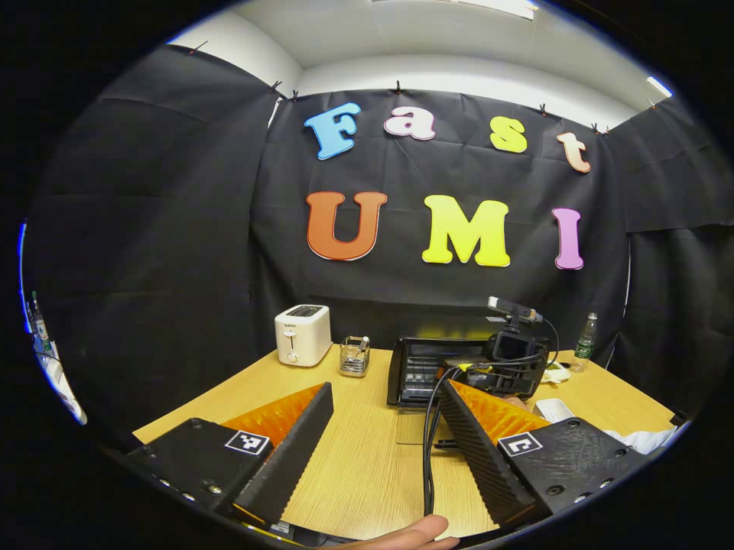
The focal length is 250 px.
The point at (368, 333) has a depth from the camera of 84.1 centimeters.
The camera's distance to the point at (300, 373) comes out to 56.4 centimeters.
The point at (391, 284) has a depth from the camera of 82.9 centimeters.
